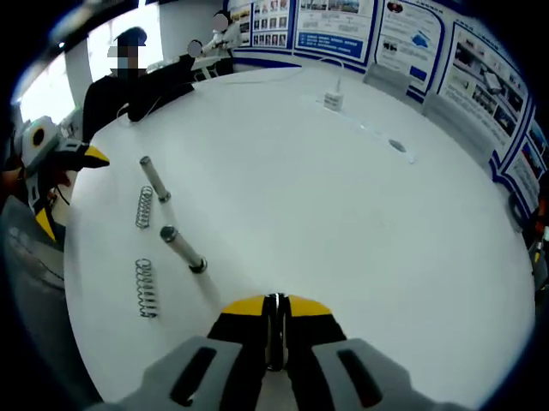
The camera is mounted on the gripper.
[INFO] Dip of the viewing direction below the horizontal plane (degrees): 52 deg
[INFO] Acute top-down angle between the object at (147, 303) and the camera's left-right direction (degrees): 72 deg
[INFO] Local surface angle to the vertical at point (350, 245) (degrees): 90 deg
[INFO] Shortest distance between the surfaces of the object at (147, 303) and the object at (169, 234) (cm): 4.0 cm
